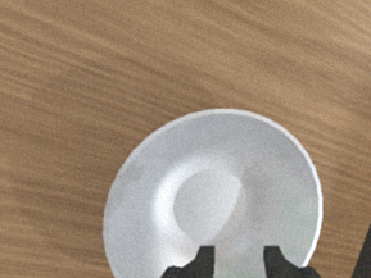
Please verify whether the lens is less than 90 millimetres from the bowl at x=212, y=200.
no
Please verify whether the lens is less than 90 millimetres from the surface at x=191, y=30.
no
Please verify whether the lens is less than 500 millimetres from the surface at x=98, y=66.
yes
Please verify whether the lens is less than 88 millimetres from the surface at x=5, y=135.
no
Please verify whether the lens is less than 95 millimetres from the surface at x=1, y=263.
no
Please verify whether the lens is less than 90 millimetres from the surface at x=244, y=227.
no
